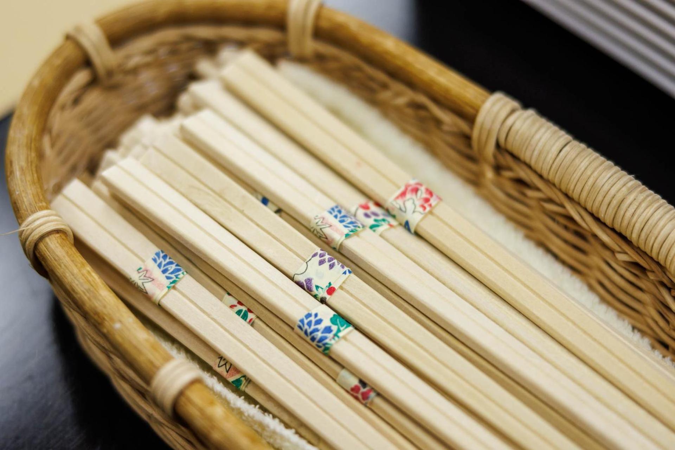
How far back from the lens is the blue floral paper band located at (322, 328)?
[A] 51.3 centimetres
[B] 28.5 centimetres
[C] 166.4 centimetres
[D] 92.4 centimetres
Answer:
B
distance camera the floral paper wrapper located at (320, 275)
[A] 29.4 centimetres
[B] 16.6 centimetres
[C] 5.3 centimetres
[D] 9.4 centimetres
Answer:
A
How far does the camera sit from the point at (126, 85)?
[A] 35.2 centimetres
[B] 164.5 centimetres
[C] 355.5 centimetres
[D] 76.2 centimetres
Answer:
A
Estimate the distance from the camera to the point at (165, 32).
[A] 34.9 centimetres
[B] 58.1 centimetres
Answer:
A
What's the camera's distance to the point at (258, 71)?
[A] 59.3 centimetres
[B] 34.0 centimetres
Answer:
B
Can you tell how far the point at (476, 297) is from the camera?
[A] 14.3 centimetres
[B] 6.9 centimetres
[C] 29.7 centimetres
[D] 3.3 centimetres
Answer:
C
Quick check: how far is the blue floral paper band located at (322, 328) from the point at (476, 297)?
[A] 3.0 centimetres
[B] 4.7 centimetres
Answer:
B
